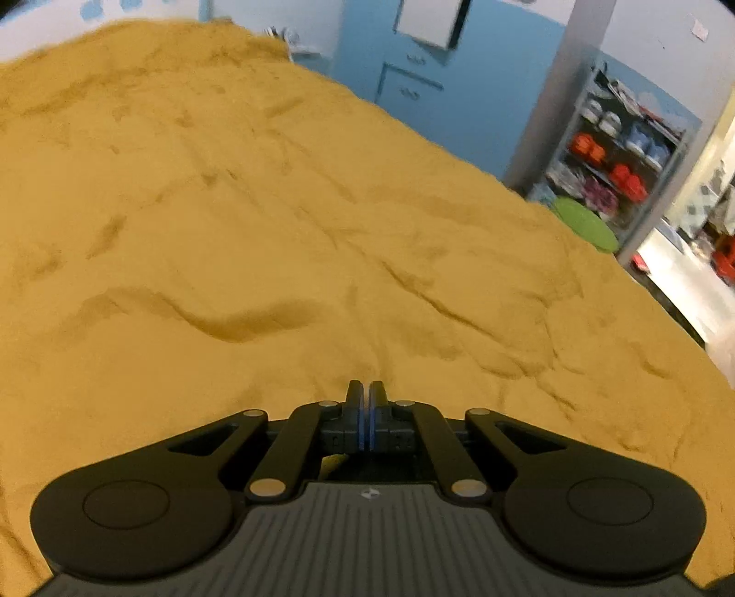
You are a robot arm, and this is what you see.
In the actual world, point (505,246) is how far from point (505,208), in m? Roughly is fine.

0.08 m

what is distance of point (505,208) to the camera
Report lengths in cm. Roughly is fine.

39 cm

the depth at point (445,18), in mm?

1068 mm

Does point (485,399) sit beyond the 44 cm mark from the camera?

nope

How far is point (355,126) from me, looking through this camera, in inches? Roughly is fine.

21 in

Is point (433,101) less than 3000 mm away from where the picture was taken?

yep

